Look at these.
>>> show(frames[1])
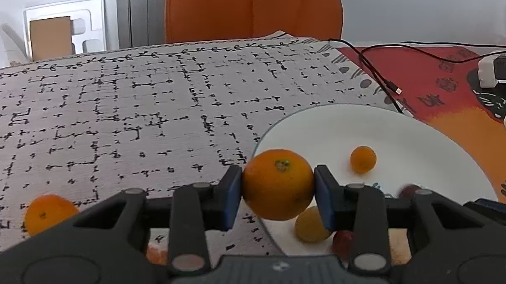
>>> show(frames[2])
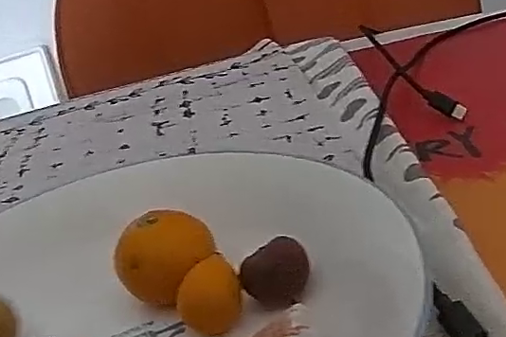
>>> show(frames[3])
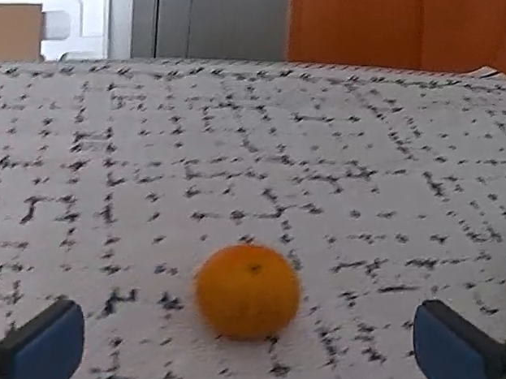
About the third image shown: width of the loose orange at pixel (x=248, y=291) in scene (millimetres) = 44
